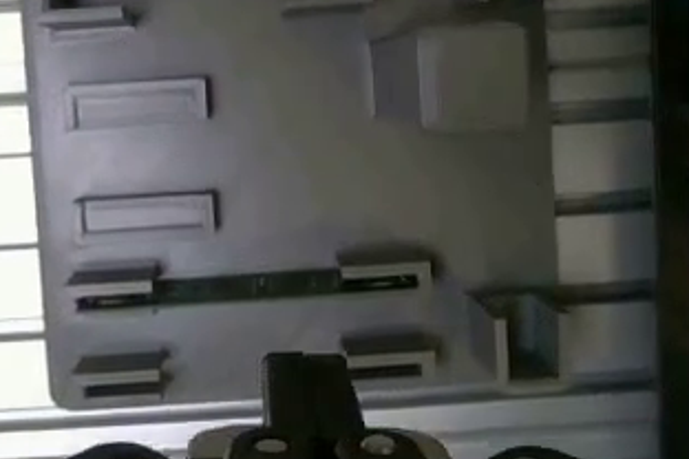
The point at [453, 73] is 145 millimetres above the table.
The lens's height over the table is 370 millimetres.
